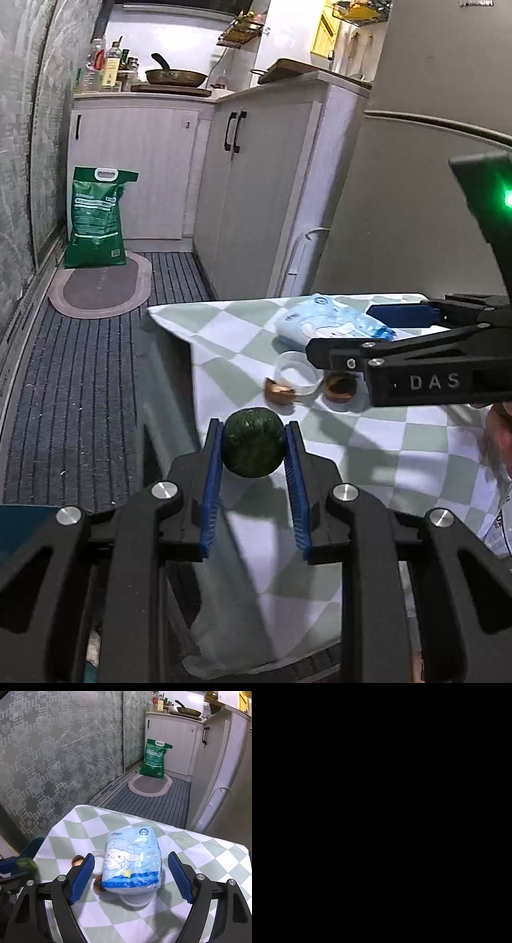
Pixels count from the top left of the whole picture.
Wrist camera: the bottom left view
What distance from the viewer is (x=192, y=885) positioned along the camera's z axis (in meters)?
0.06

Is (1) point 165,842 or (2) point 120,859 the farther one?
(1) point 165,842

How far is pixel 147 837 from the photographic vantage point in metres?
0.13

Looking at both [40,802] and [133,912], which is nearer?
[133,912]

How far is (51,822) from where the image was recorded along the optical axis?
0.51 metres

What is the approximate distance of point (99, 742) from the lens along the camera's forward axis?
1.990 feet

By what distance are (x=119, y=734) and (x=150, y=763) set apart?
0.51m

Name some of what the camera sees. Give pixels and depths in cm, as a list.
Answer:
- white lid (135, 899): 9.8 cm
- light blue tissue pack (132, 863): 10.9 cm

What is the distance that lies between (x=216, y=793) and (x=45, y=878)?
0.53m

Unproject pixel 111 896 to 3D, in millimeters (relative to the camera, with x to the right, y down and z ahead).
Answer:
(-16, 84, 104)

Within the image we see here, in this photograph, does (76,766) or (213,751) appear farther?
(76,766)

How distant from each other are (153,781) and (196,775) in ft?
1.54

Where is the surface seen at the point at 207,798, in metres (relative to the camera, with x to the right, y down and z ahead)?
(0.323, -0.078, 0.385)

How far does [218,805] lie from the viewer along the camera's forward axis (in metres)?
0.36

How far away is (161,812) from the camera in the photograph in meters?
0.84

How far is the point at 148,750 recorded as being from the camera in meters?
1.09

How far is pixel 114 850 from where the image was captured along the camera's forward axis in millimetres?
123

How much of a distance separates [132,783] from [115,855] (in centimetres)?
106.5
